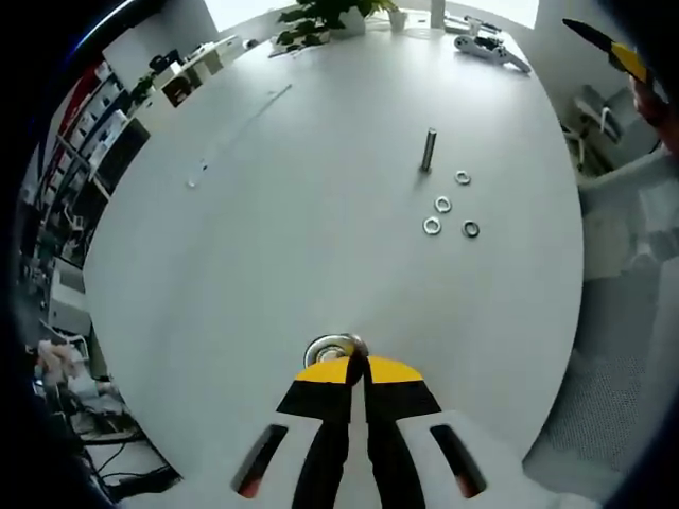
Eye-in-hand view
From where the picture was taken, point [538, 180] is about 9 inches away.
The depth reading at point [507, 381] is 6 inches.
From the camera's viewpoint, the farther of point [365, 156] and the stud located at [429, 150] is point [365, 156].
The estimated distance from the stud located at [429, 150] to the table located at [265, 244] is 8 inches.
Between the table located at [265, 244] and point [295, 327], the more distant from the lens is the table located at [265, 244].
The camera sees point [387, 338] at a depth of 7 inches.
